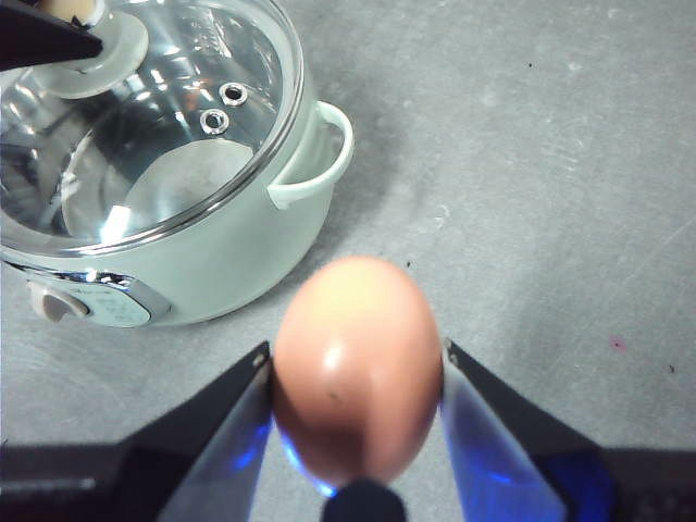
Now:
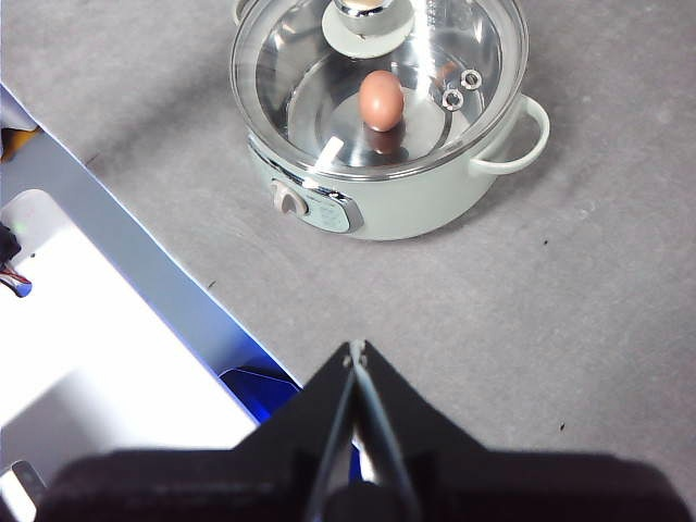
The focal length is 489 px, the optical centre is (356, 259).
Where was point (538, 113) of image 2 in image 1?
[336, 116]
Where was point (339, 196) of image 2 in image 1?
[114, 278]
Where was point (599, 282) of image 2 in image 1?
[479, 291]
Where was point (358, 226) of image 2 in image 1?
[164, 310]
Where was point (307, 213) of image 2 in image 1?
[90, 313]
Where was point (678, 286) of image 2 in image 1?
[562, 270]
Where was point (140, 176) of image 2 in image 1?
out of view
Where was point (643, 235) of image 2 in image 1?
[508, 226]
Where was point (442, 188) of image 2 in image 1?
[249, 232]
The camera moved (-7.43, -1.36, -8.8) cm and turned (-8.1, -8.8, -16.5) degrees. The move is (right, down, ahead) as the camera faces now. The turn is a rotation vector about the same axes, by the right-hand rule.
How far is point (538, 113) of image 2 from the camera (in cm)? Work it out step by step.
Same point in image 1: (336, 116)
Lens distortion: small
Corrected for the turn = (336, 116) rotated by (8.1, 8.8, 16.5) degrees = (466, 47)
Parallax in x = 466 - 538 = -72 px
Pixels from centre = 466 - 356 = 110 px
Depth = (focal length * move right - pixels from centre * move ahead) / parallax = (489 * (-7.43) - 110 * (-8.8)) / (-72) = (-3633.27 - (-968)) / (-72) = -2665.27 / (-72) = 37.0 cm
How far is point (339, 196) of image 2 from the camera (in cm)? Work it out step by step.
Same point in image 1: (114, 278)
Lens distortion: small
Corrected for the turn = (114, 278) rotated by (8.1, 8.8, 16.5) degrees = (212, 154)
Parallax in x = 212 - 339 = -127 px
Pixels from centre = 212 - 356 = -144 px
Depth = (focal length * move right - pixels from centre * move ahead) / parallax = (489 * (-7.43) - (-144) * (-8.8)) / (-127) = (-3633.27 - 1267.2) / (-127) = -4900.47 / (-127) = 38.6 cm
